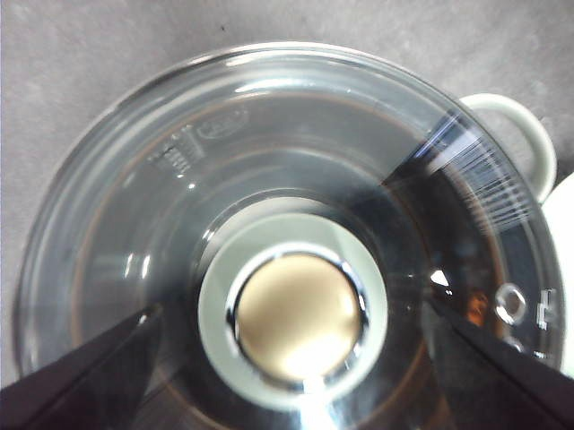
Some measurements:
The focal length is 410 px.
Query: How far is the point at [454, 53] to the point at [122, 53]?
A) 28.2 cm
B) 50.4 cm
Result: A
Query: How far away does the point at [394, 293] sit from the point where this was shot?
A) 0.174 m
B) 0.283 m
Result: B
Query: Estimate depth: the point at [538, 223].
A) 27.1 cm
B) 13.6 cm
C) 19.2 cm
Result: C
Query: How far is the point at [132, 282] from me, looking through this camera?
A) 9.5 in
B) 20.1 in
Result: A
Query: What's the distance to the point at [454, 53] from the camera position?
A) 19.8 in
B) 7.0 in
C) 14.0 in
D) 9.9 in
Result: C
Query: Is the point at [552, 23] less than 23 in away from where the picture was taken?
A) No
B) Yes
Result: B
